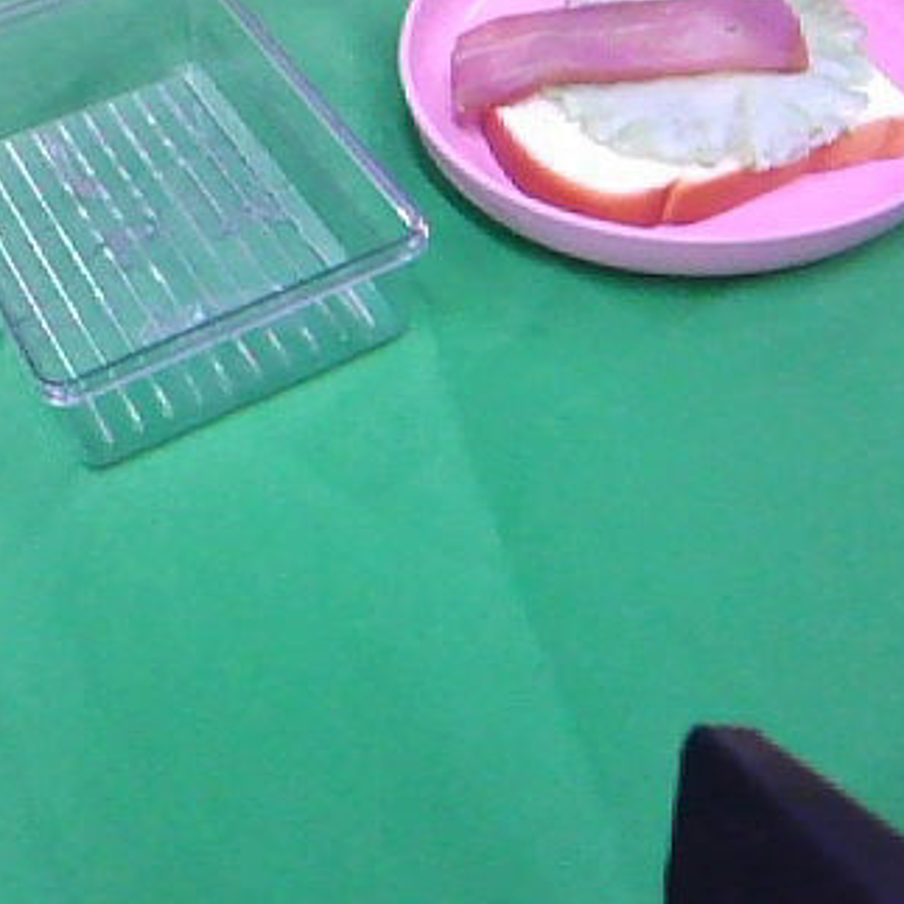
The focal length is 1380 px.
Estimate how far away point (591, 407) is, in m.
0.449
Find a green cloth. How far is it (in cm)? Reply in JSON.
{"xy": [289, 717], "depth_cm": 39.3}
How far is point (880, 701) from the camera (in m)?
0.382
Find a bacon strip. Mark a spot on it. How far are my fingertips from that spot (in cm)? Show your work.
Where the fingertips would meet: pixel (279, 830), depth ≈ 12.1 cm
Bacon strip: pixel (706, 32), depth ≈ 50.3 cm
Ahead = object depth - fingertip depth = 50.3 - 12.1 = 38.2 cm
Right of the fingertips ≈ 15.4 cm
Down from the fingertips ≈ -18.9 cm
Total distance = √(ahead² + right² + down²) = √(38.2² + 15.4² + (-18.9)²) = 45.3 cm
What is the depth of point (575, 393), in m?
0.453
